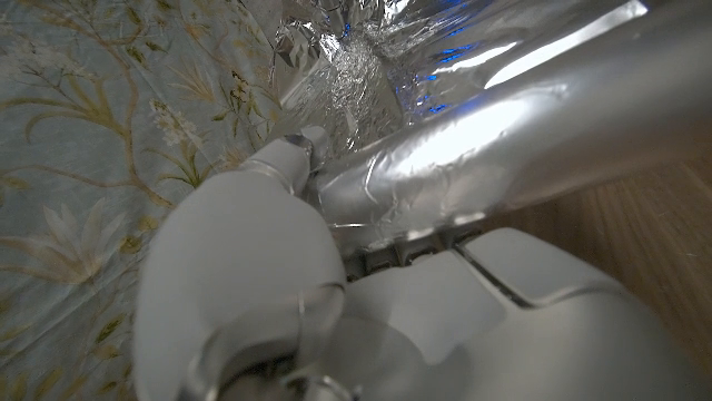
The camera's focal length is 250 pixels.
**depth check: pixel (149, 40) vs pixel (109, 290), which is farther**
pixel (149, 40)

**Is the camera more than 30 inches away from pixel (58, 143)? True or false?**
False

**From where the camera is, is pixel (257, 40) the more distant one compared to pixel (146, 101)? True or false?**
True

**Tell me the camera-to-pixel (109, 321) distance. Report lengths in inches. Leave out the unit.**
13.9

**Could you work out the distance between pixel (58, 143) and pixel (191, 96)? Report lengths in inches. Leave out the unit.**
9.5

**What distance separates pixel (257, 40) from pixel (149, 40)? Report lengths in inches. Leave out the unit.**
13.6

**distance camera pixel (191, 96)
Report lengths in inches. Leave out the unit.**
21.0

